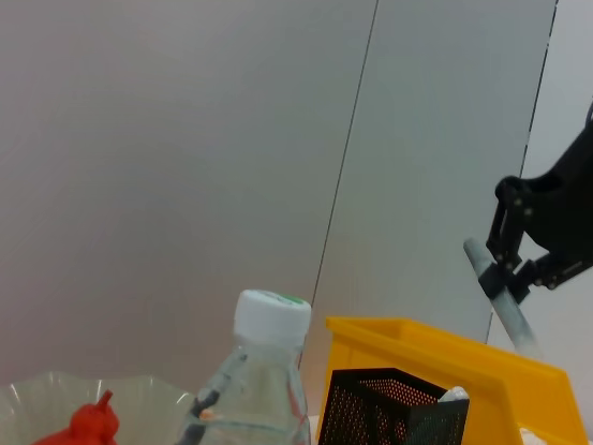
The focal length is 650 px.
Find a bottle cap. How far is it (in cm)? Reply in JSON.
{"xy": [272, 319], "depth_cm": 26.3}
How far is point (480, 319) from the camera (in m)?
0.972
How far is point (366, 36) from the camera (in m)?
0.685
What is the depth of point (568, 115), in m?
0.965
